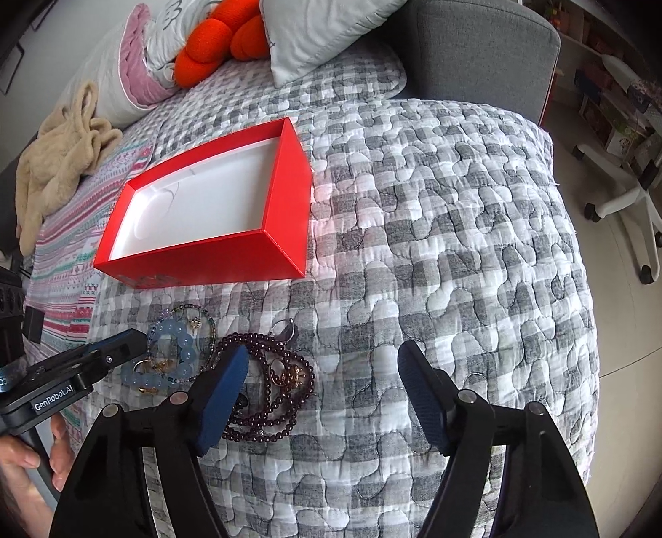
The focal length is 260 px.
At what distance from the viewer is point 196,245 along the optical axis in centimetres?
12.3

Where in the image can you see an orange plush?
[216, 39]

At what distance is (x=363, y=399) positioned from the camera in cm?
12.5

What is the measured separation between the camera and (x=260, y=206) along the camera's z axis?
0.474 feet

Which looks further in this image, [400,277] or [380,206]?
[380,206]

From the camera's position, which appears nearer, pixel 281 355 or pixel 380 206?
pixel 281 355

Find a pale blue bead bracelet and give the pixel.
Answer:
(181, 356)

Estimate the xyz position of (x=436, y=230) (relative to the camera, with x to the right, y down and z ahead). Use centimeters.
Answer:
(6.8, -2.5, 15.6)

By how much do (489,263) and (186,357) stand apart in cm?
21.6

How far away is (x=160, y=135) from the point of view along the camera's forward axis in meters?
0.373

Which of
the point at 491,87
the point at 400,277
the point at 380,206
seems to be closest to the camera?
the point at 400,277

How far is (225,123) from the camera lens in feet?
1.038

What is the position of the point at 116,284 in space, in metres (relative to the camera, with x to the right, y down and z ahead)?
(-0.239, 0.015, 0.215)

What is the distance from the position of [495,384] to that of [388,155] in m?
0.179

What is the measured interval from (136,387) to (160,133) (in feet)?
1.523

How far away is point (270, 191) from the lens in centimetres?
12.1

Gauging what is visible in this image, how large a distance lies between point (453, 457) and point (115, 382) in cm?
26.6

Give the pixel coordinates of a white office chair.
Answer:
[628,195]

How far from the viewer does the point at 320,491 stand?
0.342 ft

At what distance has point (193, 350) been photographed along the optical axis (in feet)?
0.529

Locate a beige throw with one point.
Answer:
(60, 163)
